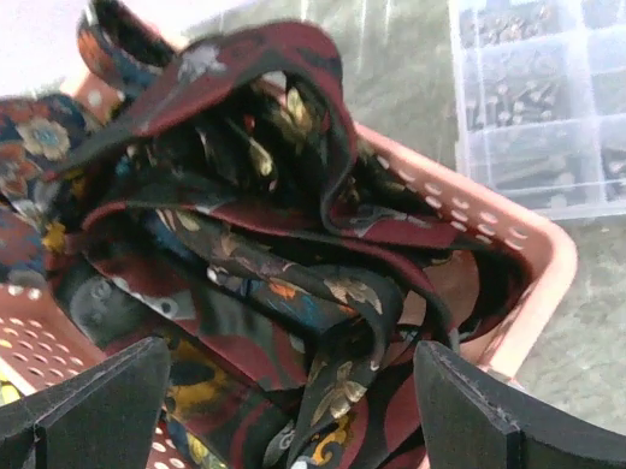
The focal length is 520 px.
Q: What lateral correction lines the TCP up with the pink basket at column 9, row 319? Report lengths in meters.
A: Left 0.180 m
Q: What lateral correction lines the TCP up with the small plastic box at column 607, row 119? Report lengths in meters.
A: Right 0.166 m
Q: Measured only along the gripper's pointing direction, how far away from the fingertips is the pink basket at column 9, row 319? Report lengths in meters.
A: 0.107 m
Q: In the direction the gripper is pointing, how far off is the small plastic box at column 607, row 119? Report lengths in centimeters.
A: 16.8 cm
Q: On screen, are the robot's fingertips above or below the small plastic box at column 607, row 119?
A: Below
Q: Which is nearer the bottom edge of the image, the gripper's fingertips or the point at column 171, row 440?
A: The point at column 171, row 440
